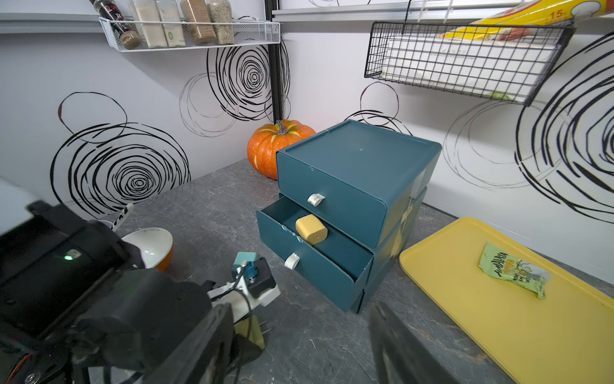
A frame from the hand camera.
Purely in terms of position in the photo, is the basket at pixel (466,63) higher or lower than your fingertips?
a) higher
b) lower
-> a
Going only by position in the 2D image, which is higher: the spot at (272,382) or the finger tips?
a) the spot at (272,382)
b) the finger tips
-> b
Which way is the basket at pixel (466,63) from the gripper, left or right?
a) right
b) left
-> a
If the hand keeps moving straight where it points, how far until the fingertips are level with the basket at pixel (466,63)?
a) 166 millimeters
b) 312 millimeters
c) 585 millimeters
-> b
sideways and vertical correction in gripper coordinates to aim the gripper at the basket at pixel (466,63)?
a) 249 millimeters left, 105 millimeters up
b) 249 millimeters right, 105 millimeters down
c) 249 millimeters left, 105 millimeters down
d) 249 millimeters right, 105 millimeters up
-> d
